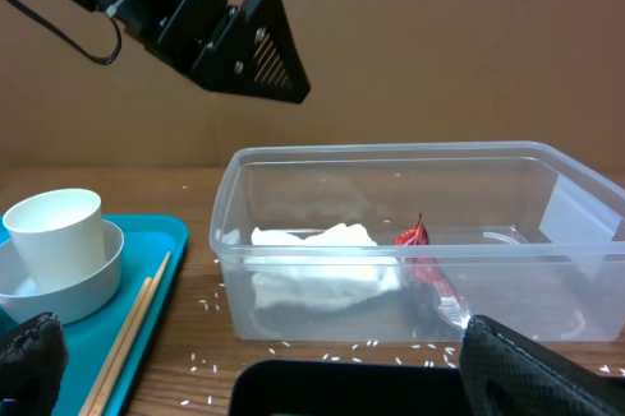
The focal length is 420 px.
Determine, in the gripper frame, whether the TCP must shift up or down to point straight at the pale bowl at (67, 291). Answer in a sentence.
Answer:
In gripper coordinates, the vertical direction toward the pale bowl at (67, 291) is down.
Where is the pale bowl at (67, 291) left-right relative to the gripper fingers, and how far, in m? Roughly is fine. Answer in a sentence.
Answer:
The lateral shift required before the jaws line up with the pale bowl at (67, 291) is 0.15 m to the left.
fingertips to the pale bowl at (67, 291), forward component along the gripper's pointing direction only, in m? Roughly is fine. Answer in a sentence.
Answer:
In the pointing direction, the distance still to close between the jaws and the pale bowl at (67, 291) is 0.19 m.
